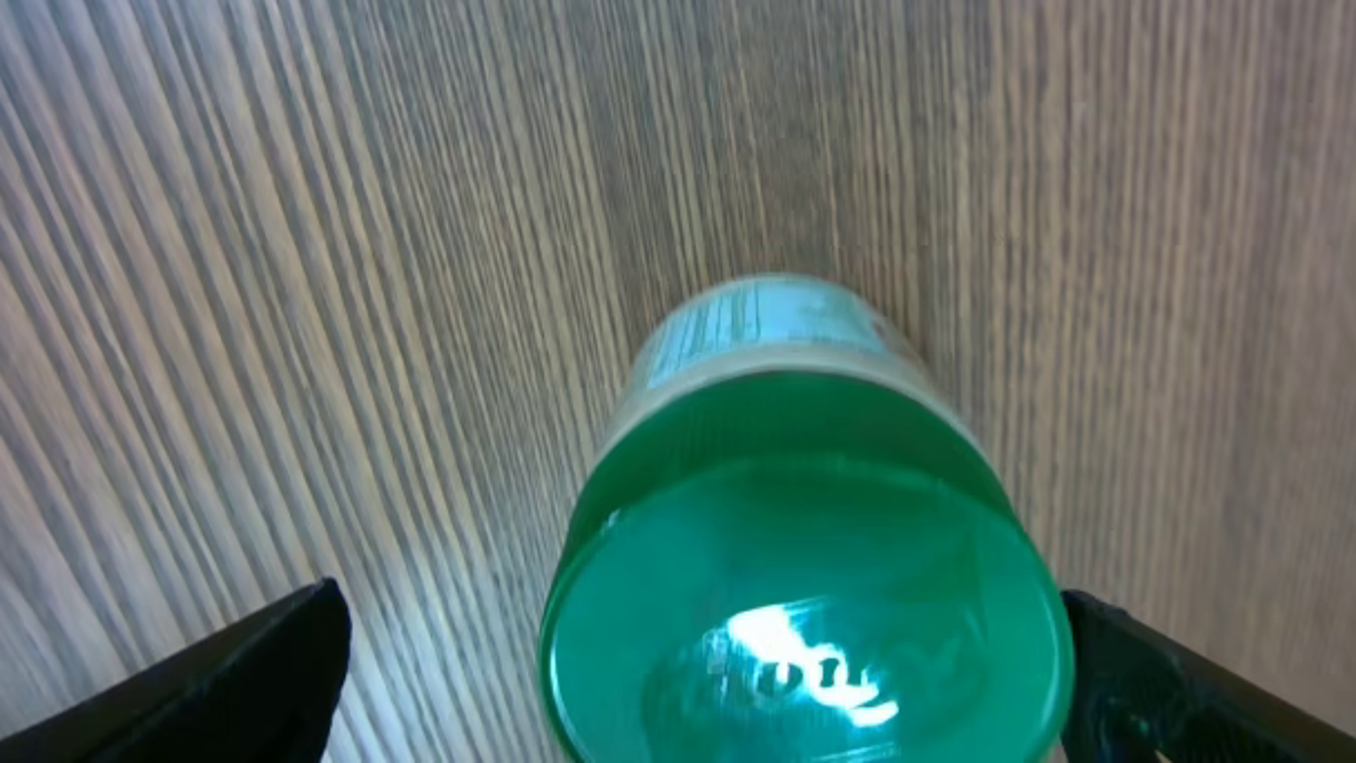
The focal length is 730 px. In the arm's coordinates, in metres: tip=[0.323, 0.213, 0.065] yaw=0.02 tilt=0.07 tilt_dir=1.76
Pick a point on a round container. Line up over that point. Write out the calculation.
Round container: at (804, 614)
Spot straight below the gripper: (694, 624)
Gap right in the picture ≈ 0.013 m
Gap up in the picture ≈ 0.011 m
Picture right, in the arm's axes = (cos(yaw), sin(yaw)) = (cos(0.02), sin(0.02)) = (1.000, 0.020)
Picture up, in the arm's axes = (-sin(yaw), cos(yaw)) = (-0.020, 1.000)
Move = gap right × picture right + gap up × picture up = 0.013 × (1.000, 0.020) + 0.011 × (-0.020, 1.000) = (0.013, 0.011) m
Target = tip + move = (0.323, 0.213) + (0.013, 0.011) = (0.336, 0.224) m
Length of the move = √(0.013² + 0.011²) = 0.017 m
Lined up before the move (within 0.02 m)? 0.017 < 0.02, so yes
